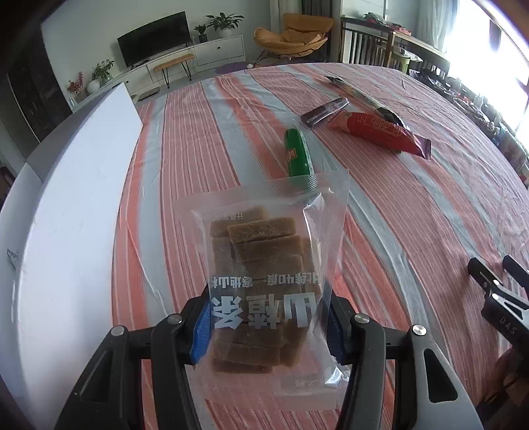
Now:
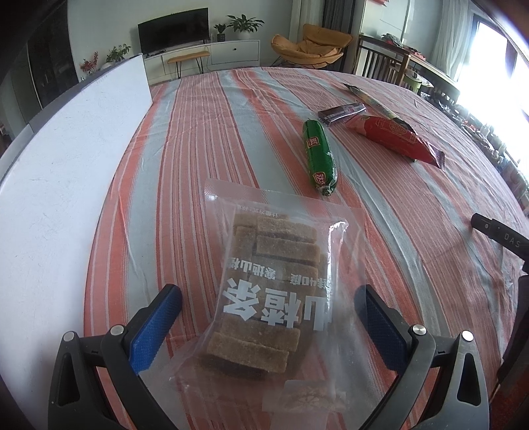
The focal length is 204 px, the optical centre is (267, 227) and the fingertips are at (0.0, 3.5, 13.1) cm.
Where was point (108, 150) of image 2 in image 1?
[108, 182]
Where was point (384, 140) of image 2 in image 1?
[368, 135]
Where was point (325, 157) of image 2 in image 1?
[304, 169]
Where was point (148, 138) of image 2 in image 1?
[144, 164]
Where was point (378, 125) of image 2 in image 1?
[360, 121]
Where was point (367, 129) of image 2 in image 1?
[350, 127]
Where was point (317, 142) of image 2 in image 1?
[295, 154]
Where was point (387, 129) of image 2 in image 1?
[370, 125]
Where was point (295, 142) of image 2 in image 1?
[280, 152]
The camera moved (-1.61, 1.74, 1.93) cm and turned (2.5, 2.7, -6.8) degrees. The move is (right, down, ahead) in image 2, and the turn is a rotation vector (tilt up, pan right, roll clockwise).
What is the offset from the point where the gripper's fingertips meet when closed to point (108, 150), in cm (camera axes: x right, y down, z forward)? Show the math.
Match in image 1: (108, 182)
Lens distortion: too large to triangulate
Depth ≈ 15.0 cm
Right of the camera ≈ -16.3 cm
Down from the camera ≈ -7.9 cm
From the fingertips = (right, down, depth) − fingertips = (-16.3, -7.9, 15.0) − (0.0, 3.5, 13.1) = (-16.3, -11.4, 1.9) cm
Would closing now pinch that exact spot? no
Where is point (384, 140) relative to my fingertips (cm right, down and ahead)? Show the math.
Match in image 1: (368, 135)
Lens distortion: too large to triangulate
Depth ≈ 20.0 cm
Right of the camera ≈ 14.2 cm
Down from the camera ≈ -10.5 cm
From the fingertips = (right, down, depth) − fingertips = (14.2, -10.5, 20.0) − (0.0, 3.5, 13.1) = (14.2, -14.0, 6.9) cm
Would closing now pinch that exact spot? no
